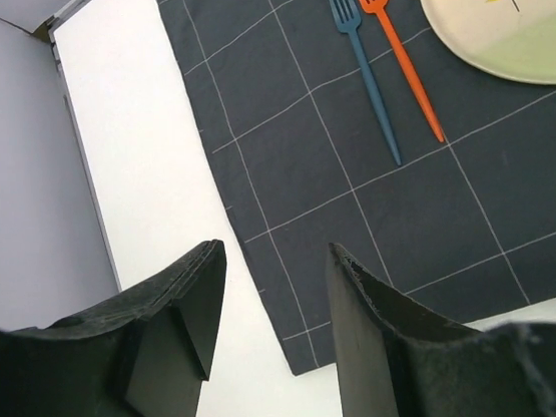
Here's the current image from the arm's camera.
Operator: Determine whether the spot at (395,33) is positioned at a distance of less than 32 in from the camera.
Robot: yes
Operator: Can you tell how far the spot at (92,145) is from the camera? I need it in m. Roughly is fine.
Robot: The distance from the camera to the spot at (92,145) is 0.48 m.
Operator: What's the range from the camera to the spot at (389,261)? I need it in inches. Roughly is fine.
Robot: The spot at (389,261) has a depth from the camera of 13 in.
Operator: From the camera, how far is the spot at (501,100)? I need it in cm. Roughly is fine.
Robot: Relative to the camera, the spot at (501,100) sits at a depth of 30 cm.
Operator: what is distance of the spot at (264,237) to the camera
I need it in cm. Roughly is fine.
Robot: From the viewpoint of this photo, the spot at (264,237) is 37 cm away.
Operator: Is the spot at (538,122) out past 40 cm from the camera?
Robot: no
